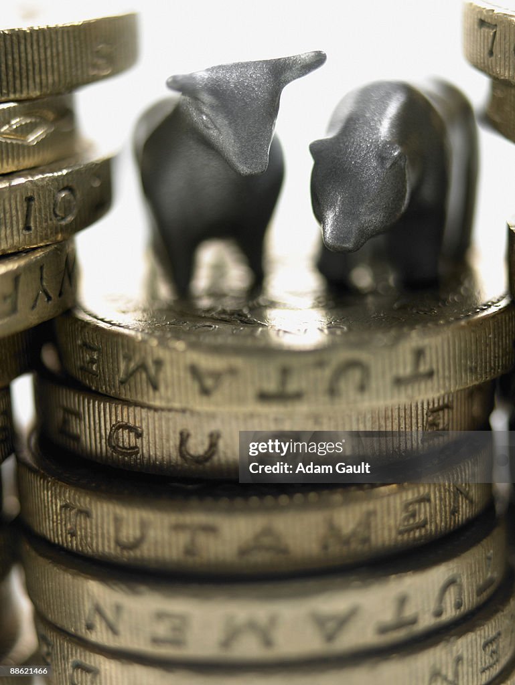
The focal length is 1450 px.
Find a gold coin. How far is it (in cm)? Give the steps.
Position in the image: (268, 605)
Endpoints: (42, 615), (498, 584)
Size in the image = sqrt((498 - 42)**2 + (615 - 584)**2) = 457 px
Physical size ~ 2.1 cm
Distance from the camera = focal length * physical size / size in the image = 1450 * 2.1 / 457 = 6.7 cm
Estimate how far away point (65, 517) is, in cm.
7.1
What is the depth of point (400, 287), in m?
0.078
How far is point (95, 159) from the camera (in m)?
0.074
